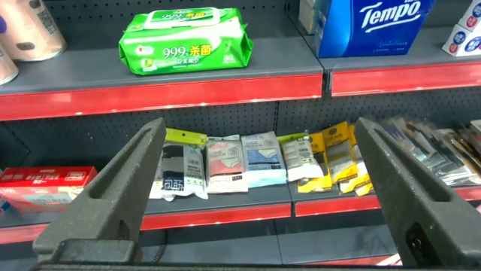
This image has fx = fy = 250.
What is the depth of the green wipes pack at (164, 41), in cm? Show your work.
Actual size ≈ 18.8 cm
Endpoints: (118, 45), (247, 35)
Apparent size = √((247 - 118)² + (45 - 35)²) = 129 px
Distance from the camera = focal length · actual size / apparent size = 250 · 18.8 / 129 = 36.4 cm
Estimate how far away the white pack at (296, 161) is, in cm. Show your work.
Actual size ≈ 9.2 cm
Endpoints: (286, 165), (314, 156)
Apparent size = √((314 - 286)² + (165 - 156)²) = 29 px
Distance from the camera = focal length · actual size / apparent size = 250 · 9.2 / 29 = 79.3 cm
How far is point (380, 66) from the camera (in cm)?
40.1
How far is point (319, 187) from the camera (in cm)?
72.6
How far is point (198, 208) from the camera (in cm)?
68.9
